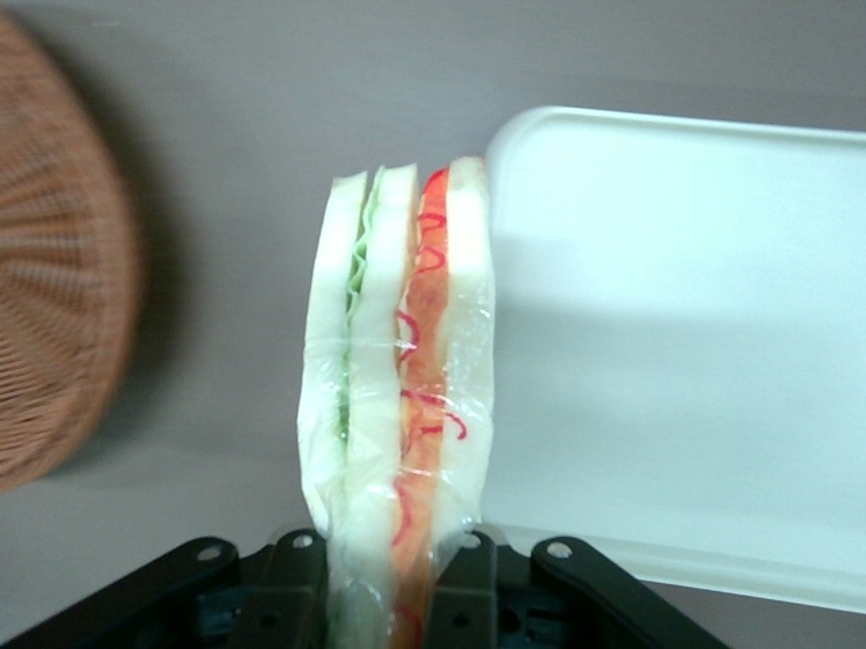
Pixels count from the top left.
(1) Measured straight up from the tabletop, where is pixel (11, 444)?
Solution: ~3.7 centimetres.
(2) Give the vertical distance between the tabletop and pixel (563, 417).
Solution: ~0.0 centimetres.
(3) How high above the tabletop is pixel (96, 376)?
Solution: ~5.8 centimetres.
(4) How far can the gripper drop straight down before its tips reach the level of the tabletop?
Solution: ~15.5 centimetres.
